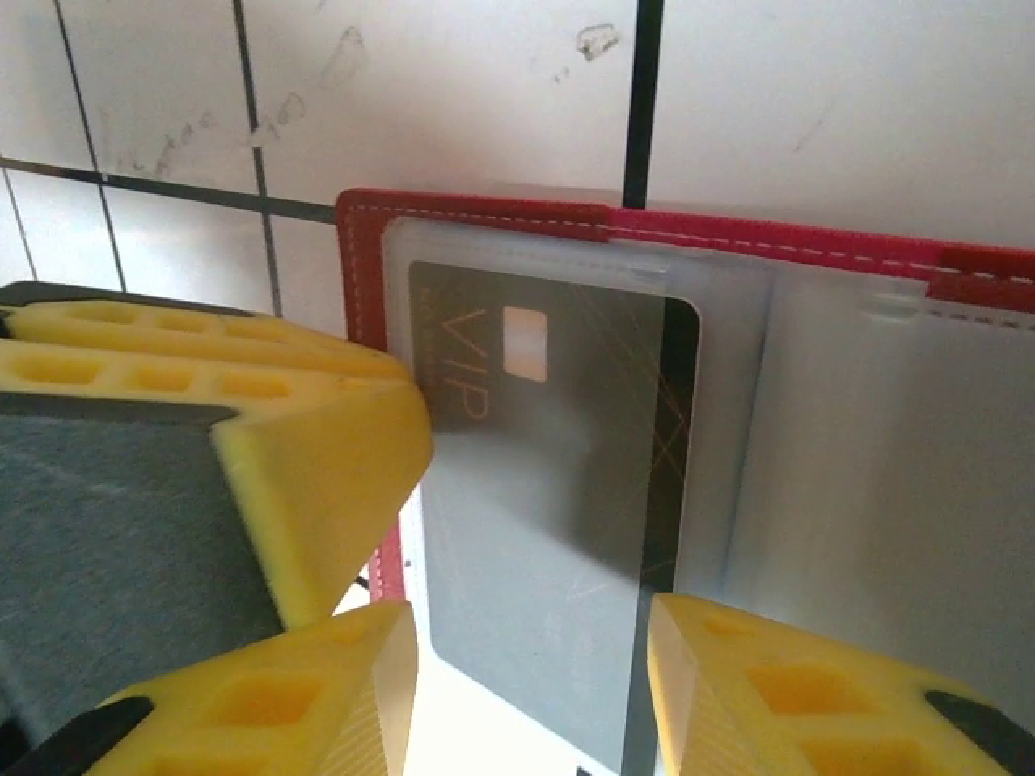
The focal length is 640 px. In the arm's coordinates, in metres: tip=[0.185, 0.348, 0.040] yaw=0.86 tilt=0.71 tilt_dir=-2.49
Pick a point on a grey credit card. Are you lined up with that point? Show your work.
Grey credit card: at (558, 383)
Going straight down, the gripper lands at: (598, 575)
Offset right in the picture ~ -0.007 m
Offset up in the picture ~ 0.032 m
Picture right, in the arm's axes = (cos(yaw), sin(yaw)) = (cos(0.86), sin(0.86)) = (0.652, 0.758)
Picture up, in the arm's axes = (-sin(yaw), cos(yaw)) = (-0.758, 0.652)
Move = offset right * picture right + offset up * picture up = -0.007 * (0.652, 0.758) + 0.032 * (-0.758, 0.652) = (-0.029, 0.016) m
New position = tip + move = (0.185, 0.348) + (-0.029, 0.016) = (0.156, 0.364) m
Length of the move = sqrt((-0.029)**2 + 0.016**2) = 0.033 m
Lined up (within 0.02 m)? 0.033 >= 0.02, so no
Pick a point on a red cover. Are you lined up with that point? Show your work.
Red cover: at (961, 274)
Going straight down, the gripper lands at: (598, 575)
Offset right in the picture ~ 0.041 m
Offset up in the picture ~ 0.052 m
Picture right, in the arm's axes = (cos(yaw), sin(yaw)) = (cos(0.86), sin(0.86)) = (0.652, 0.758)
Picture up, in the arm's axes = (-sin(yaw), cos(yaw)) = (-0.758, 0.652)
Move = offset right * picture right + offset up * picture up = 0.041 * (0.652, 0.758) + 0.052 * (-0.758, 0.652) = (-0.013, 0.065) m
New position = tip + move = (0.185, 0.348) + (-0.013, 0.065) = (0.172, 0.413) m
Length of the move = sqrt((-0.013)**2 + 0.065**2) = 0.066 m
Lined up (within 0.02 m)? 0.066 >= 0.02, so no
